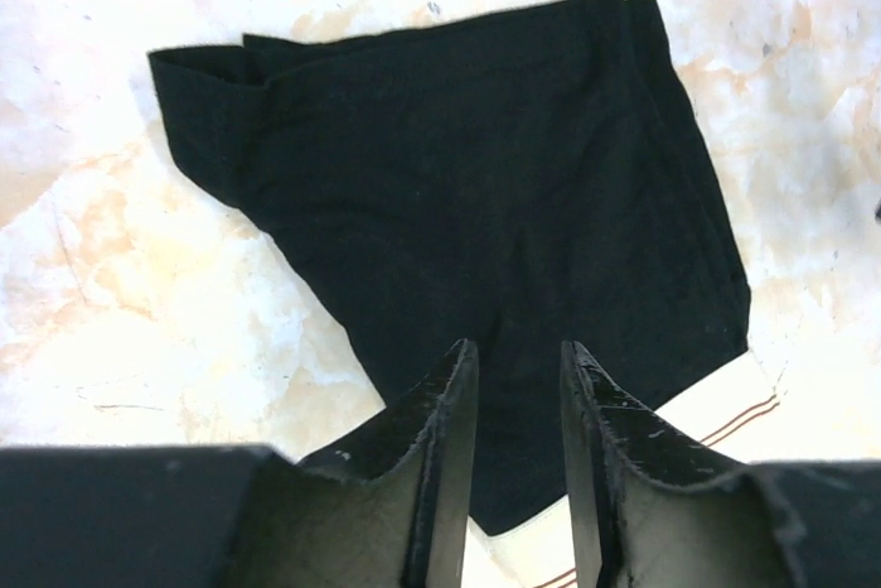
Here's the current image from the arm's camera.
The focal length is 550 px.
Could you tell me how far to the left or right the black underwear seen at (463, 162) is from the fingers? 2.2 cm left
